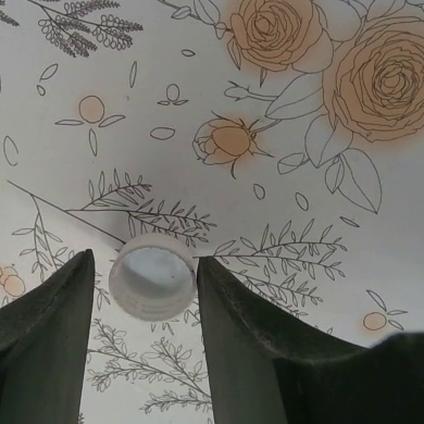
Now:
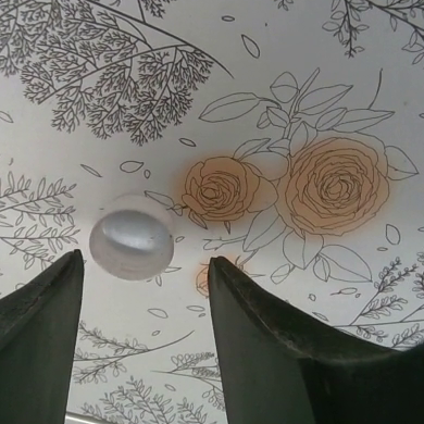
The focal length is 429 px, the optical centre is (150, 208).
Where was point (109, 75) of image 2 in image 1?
out of view
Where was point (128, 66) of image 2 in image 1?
out of view
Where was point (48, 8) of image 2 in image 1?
out of view
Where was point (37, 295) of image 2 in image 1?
on the gripper
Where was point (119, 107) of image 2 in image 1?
out of view
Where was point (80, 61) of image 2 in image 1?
out of view
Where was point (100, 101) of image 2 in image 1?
out of view
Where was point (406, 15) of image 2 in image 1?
out of view
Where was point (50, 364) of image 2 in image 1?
on the gripper
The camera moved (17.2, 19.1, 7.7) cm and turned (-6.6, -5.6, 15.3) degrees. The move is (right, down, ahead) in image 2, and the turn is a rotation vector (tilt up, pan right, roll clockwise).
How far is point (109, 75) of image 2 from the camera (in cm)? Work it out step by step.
Match in image 1: out of view, so can't triangulate
Depth by eye ≈ 14.4 cm
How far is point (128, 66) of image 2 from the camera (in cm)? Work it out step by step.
Match in image 1: out of view, so can't triangulate
Depth by eye ≈ 14.2 cm
